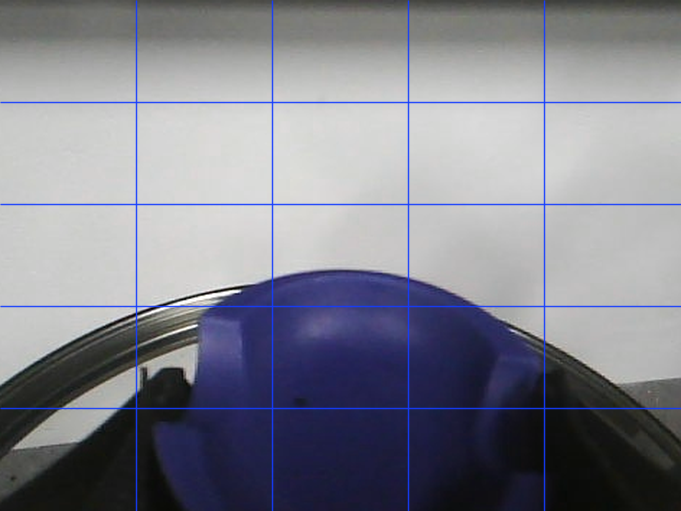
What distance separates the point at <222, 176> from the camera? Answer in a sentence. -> The point at <222, 176> sits about 38.9cm away.
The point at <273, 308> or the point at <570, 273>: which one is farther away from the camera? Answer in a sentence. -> I'd go with the point at <570, 273>.
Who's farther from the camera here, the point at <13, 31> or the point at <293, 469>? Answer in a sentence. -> The more distant is the point at <13, 31>.
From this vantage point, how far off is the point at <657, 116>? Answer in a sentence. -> The camera is 41.8cm from the point at <657, 116>.
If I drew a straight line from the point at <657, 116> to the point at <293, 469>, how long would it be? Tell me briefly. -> ~38.6cm
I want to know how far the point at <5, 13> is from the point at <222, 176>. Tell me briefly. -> Straight line: 12.7cm.
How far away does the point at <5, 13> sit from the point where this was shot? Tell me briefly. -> Roughly 32.4cm.
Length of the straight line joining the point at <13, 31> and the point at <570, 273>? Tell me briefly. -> Around 35.5cm, point to point.
